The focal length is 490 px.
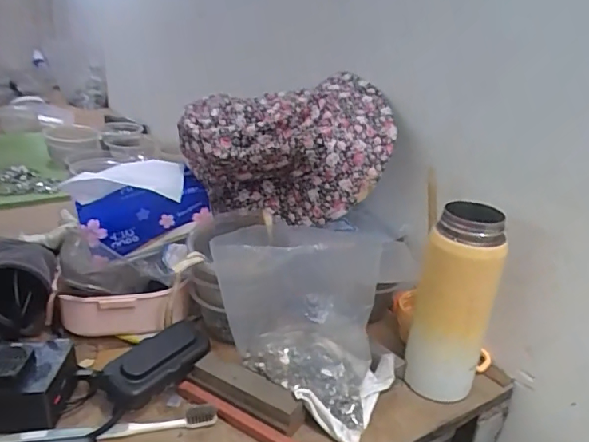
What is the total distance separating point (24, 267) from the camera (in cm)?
51.1

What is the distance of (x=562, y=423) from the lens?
49.3 cm

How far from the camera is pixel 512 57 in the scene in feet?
1.872

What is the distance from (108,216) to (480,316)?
40.2cm

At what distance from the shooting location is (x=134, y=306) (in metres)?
0.527

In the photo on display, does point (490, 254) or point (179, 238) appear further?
point (179, 238)

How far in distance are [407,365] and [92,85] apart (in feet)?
5.496

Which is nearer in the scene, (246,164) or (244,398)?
(244,398)

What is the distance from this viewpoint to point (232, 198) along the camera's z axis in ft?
2.014

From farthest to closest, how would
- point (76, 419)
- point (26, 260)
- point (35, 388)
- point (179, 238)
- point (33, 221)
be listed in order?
point (33, 221) > point (179, 238) > point (26, 260) > point (76, 419) > point (35, 388)

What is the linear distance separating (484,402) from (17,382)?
1.431 ft

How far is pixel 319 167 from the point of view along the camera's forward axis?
1.803ft

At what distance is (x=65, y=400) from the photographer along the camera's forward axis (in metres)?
0.448

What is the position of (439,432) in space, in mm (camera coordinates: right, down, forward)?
(137, 200, 467)

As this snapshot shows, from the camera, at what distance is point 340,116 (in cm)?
55.9

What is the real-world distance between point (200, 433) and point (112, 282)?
19.7 centimetres

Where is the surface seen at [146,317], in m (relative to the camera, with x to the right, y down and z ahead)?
(-0.161, 0.105, 0.535)

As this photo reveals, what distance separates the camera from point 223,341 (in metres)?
0.559

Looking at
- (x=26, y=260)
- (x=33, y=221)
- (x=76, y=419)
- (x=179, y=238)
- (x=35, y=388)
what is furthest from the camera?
(x=33, y=221)

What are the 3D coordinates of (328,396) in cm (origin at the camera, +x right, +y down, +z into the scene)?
(3.1, 16.2, 45.5)

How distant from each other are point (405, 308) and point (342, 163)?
19.3cm

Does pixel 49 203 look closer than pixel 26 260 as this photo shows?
No

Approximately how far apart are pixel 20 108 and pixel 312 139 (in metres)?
1.259
